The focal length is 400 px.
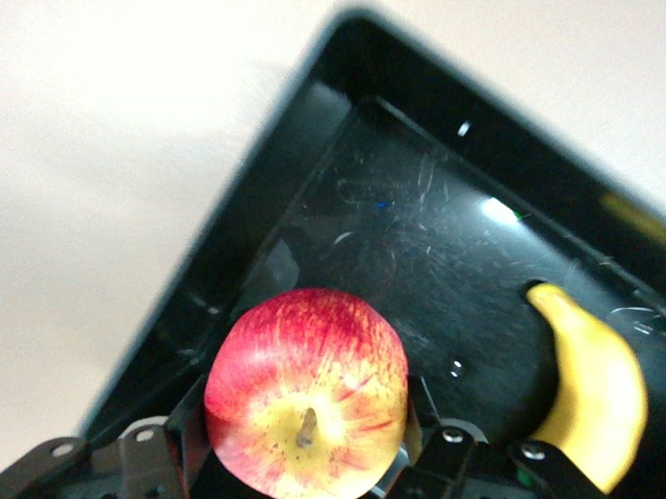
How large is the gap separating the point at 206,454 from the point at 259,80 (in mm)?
212

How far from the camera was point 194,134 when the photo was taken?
0.263 m

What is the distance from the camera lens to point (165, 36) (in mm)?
255

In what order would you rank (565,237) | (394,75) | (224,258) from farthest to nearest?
1. (565,237)
2. (224,258)
3. (394,75)

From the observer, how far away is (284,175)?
0.218 m

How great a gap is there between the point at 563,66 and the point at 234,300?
0.248 meters

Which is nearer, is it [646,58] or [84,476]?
[84,476]

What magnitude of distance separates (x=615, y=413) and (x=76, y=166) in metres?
0.369

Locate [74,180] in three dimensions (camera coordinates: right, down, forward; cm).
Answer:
(-18.3, -5.1, 27.9)

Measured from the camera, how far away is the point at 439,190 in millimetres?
249

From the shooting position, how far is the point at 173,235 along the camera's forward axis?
27.6 centimetres

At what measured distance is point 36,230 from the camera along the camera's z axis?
28.9 centimetres

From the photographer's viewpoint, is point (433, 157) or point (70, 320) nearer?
point (433, 157)

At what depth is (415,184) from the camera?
0.250 metres

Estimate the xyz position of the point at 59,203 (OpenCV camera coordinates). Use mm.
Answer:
(-196, -36, 283)

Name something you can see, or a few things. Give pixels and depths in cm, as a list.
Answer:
- apple [305, 387]: 12.1 cm

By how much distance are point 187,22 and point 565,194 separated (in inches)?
9.52

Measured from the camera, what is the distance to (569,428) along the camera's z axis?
0.230 meters
